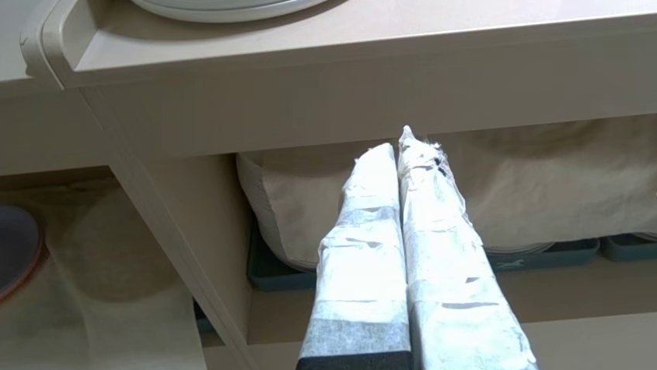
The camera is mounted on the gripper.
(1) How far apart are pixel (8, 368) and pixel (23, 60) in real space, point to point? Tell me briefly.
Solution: distance from pixel (8, 368) to pixel (23, 60) is roughly 55.9 centimeters
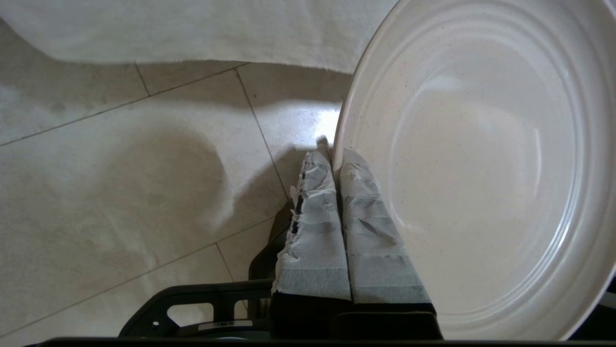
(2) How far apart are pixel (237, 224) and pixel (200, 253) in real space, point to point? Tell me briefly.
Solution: distance from pixel (237, 224) to pixel (200, 253) is roughly 9.7 centimeters
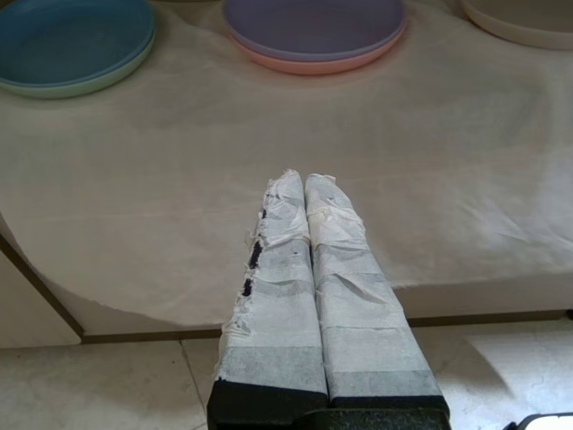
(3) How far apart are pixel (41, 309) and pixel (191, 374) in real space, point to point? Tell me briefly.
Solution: distance from pixel (41, 309) to pixel (191, 374) is roughly 26.2 centimeters
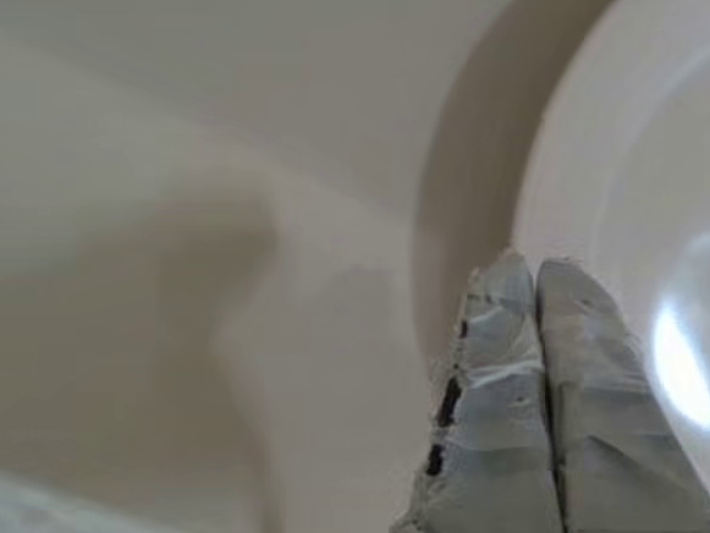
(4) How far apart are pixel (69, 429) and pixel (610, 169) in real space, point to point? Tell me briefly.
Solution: distance from pixel (69, 429) to pixel (610, 169) is roughly 14.5 centimeters
